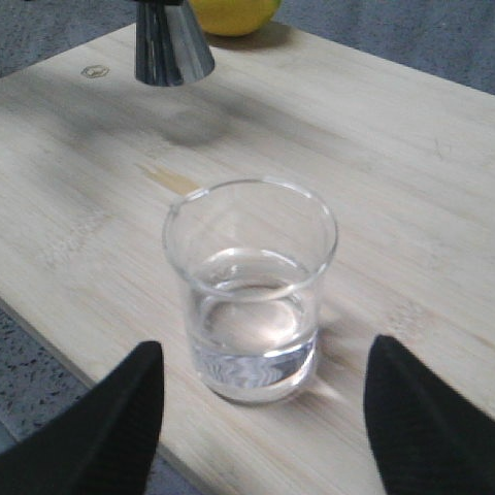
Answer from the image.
1. The lemon sideways from the fingers: how far? A rough figure will do. Use a full sentence.
The left/right gap between the gripper fingers and the lemon measures 3 cm to the left.
2. Measure how far the lemon sits above or below the gripper's centerline in the wrist view. A rough figure will do. Use a full sentence.
On the wrist cam picture, the lemon is away from where the fingers aim, vertically, by 9 cm up.
3. Along the direction of approach, how far does the lemon lie ahead of the tips? A rough figure will do. Use a full sentence.
In the pointing direction, the distance still to close between the jaws and the lemon is 27 cm.
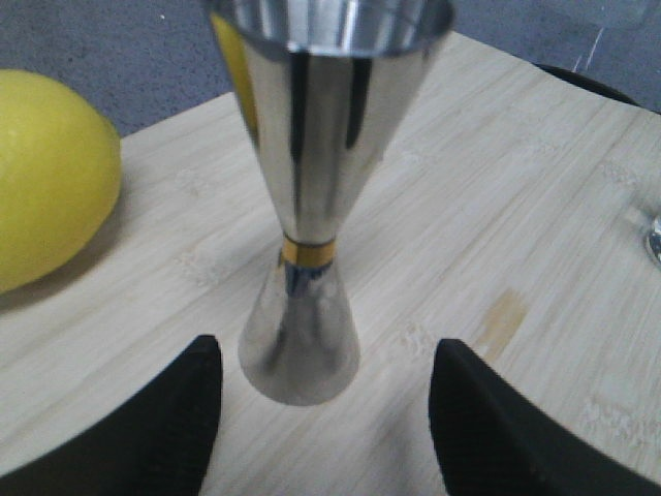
4. The lemon sideways from the fingers: how far? A rough figure will do. Use a full sentence.
The left/right gap between the gripper fingers and the lemon measures 8 cm to the left.
5. Measure how far the lemon sits above or below the gripper's centerline in the wrist view. A rough figure will do. Use a full sentence.
On the wrist cam picture, the lemon is away from where the fingers aim, vertically, by 3 cm up.
6. Along the direction of approach, how far does the lemon lie ahead of the tips? A rough figure will do. Use a full sentence.
In the pointing direction, the distance still to close between the jaws and the lemon is 6 cm.
